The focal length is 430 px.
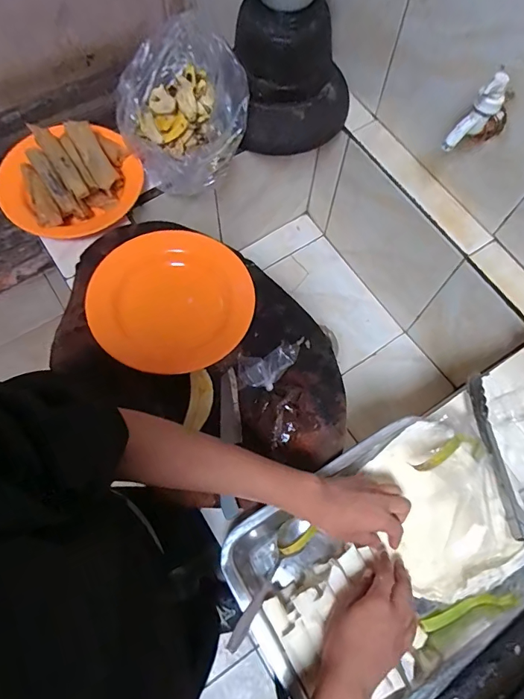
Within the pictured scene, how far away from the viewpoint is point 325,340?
0.578 meters

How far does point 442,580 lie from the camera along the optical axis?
0.481 meters

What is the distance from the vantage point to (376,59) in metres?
0.717

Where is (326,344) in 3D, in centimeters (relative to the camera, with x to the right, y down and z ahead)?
(8.7, -0.6, 57.7)

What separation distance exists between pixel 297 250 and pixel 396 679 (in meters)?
0.806

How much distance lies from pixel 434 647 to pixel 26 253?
149.2cm

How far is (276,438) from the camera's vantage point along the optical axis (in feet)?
1.653

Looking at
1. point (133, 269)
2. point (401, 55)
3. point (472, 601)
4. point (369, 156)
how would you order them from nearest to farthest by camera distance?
point (472, 601)
point (133, 269)
point (401, 55)
point (369, 156)

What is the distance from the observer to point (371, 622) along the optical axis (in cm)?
38.9

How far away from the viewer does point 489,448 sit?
515 millimetres

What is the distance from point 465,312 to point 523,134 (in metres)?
0.282

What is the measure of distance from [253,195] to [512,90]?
1.555 feet

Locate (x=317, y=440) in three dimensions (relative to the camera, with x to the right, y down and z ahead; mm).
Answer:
(69, 114, 531)

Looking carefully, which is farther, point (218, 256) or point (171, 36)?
point (171, 36)

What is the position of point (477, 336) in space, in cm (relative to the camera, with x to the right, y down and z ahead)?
(37.5, -2.2, 74.4)

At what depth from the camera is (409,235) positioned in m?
0.800

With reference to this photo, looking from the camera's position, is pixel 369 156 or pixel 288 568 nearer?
pixel 288 568

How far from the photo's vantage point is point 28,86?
41.83 inches

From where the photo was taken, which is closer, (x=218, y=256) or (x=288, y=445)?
(x=288, y=445)

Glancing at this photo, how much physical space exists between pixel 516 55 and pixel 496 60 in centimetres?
2.9

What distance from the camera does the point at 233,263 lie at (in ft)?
1.947

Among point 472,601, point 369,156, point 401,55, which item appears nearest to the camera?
point 472,601

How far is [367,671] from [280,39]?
77.6 cm
